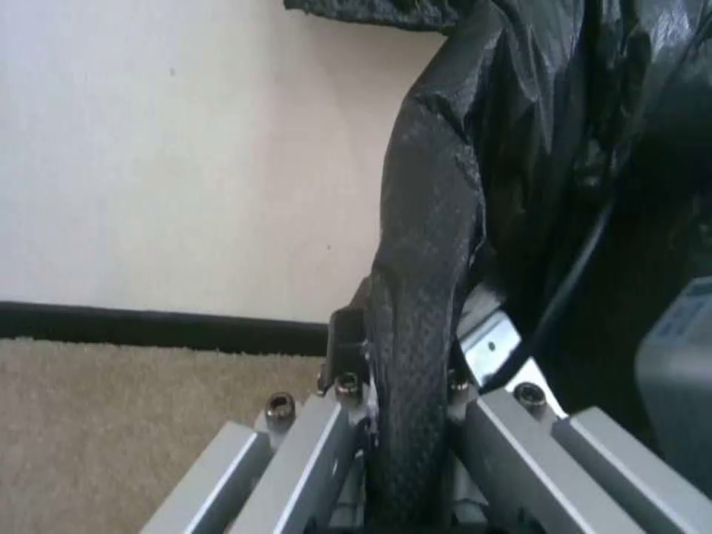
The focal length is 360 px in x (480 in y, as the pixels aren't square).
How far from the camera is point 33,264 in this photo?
49.1 cm

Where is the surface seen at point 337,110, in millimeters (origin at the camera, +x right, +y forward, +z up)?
(-20, 430, 143)

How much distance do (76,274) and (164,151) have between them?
0.211 metres

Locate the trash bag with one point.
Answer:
[437, 208]

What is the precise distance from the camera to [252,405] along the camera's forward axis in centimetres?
54.1

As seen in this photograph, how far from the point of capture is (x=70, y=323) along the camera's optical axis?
53.9 centimetres

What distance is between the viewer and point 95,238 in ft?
1.575

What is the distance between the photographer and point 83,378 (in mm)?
524

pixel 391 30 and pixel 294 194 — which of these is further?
pixel 294 194

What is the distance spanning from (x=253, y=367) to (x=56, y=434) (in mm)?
258

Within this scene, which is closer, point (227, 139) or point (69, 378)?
point (227, 139)

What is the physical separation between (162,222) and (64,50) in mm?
171

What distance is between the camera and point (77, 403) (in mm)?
500

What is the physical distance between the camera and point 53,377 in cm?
51.8

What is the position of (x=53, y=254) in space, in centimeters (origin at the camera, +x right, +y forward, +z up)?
(-41.1, 48.6, 1.7)

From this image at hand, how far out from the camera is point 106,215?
46.5 cm

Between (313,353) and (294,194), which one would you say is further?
(313,353)

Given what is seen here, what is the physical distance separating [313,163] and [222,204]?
0.127 m
